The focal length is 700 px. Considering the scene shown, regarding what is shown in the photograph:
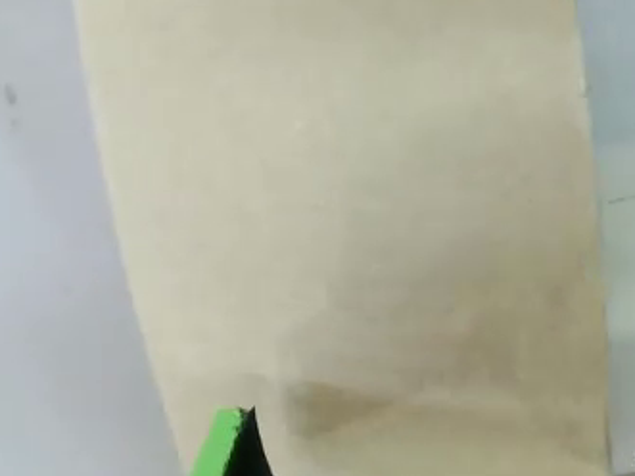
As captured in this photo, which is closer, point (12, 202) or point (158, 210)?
point (158, 210)

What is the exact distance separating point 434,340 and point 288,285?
35mm

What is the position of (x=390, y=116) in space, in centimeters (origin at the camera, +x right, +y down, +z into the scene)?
(1.3, -2.2, 12.6)

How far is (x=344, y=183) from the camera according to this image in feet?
0.445

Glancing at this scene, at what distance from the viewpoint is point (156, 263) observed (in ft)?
0.574

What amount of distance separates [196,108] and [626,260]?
0.179 m

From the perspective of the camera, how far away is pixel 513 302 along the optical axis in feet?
0.404

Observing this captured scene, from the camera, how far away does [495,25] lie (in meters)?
0.110

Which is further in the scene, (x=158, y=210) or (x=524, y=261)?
(x=158, y=210)

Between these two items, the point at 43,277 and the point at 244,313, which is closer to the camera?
the point at 244,313

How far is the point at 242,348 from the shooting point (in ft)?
0.544

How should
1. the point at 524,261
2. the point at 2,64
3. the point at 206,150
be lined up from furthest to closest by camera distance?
the point at 2,64 → the point at 206,150 → the point at 524,261

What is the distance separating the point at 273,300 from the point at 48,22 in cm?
19.8

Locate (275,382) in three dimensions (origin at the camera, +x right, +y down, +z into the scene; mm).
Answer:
(-10, 34, 163)

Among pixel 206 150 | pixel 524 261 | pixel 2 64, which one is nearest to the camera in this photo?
pixel 524 261

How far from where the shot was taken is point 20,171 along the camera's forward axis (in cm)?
30.5

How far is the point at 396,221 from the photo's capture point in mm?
132

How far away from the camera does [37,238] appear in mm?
312

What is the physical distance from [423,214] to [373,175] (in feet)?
0.040

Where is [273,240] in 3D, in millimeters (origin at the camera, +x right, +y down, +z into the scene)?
(-10, 1, 150)

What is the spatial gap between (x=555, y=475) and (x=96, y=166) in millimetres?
232

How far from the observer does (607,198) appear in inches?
9.65
